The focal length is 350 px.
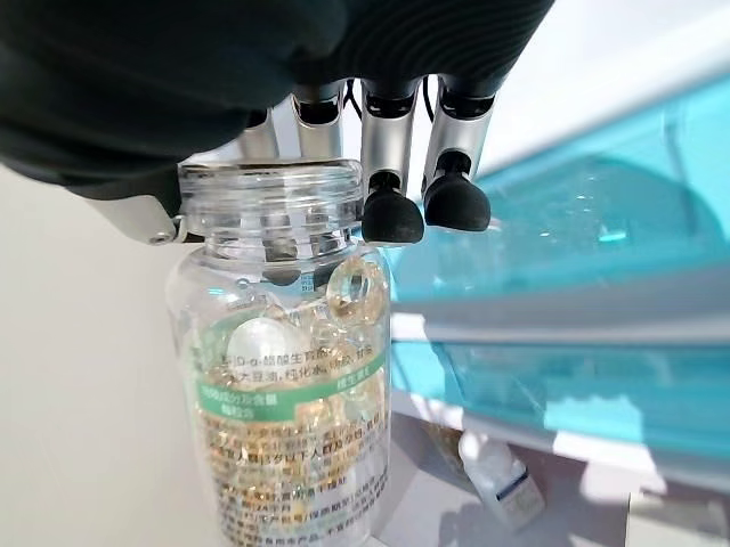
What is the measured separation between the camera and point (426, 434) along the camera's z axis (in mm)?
378

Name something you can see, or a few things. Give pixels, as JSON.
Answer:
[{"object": "small white bottle", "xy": [502, 484]}]

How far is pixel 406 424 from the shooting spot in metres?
0.372
